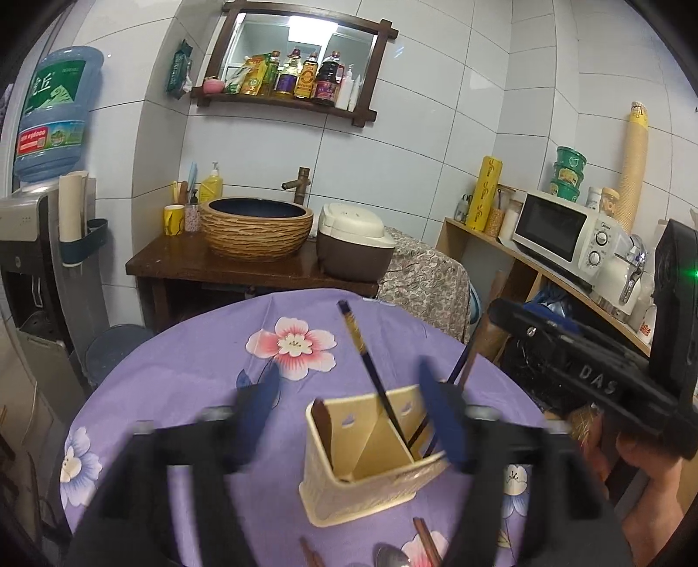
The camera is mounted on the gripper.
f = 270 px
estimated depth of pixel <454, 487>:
10.4 inches
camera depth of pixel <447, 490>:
10.3 inches
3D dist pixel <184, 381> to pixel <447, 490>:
15.7 inches
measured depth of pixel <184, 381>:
12.8 inches
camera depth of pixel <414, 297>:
33.3 inches
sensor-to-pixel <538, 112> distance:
32.2 inches
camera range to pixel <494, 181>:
40.1 inches
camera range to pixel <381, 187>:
45.4 inches
